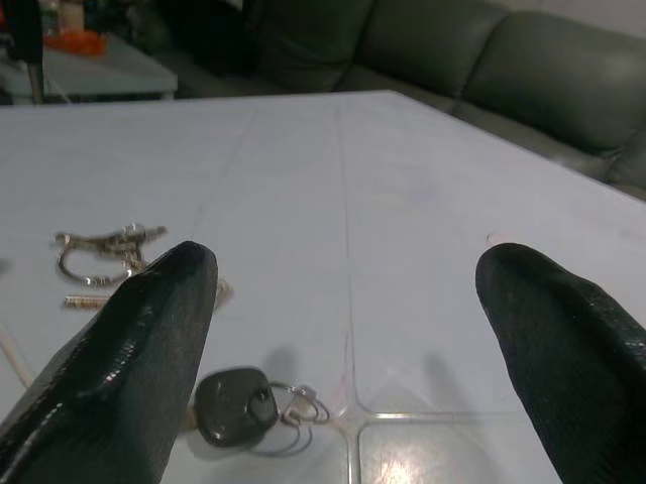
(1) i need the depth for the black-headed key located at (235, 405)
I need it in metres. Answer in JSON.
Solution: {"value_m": 0.17}
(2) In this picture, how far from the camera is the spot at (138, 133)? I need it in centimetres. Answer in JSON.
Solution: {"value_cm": 38}
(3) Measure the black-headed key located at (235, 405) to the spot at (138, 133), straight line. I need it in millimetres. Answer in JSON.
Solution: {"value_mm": 296}
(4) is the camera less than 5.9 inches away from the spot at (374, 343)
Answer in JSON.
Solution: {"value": false}
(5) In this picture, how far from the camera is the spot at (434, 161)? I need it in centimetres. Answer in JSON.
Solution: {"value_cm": 53}
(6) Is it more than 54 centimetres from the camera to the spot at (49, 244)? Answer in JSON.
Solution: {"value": false}
